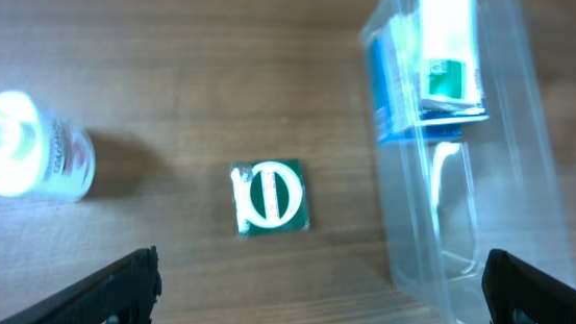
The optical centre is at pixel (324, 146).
Find x, y, z, in centimetres, such that the bottle is at the fingertip point plus (x, y, z) along the camera axes x forward, y right, z down.
Answer: 10.6, -16.9, -3.2
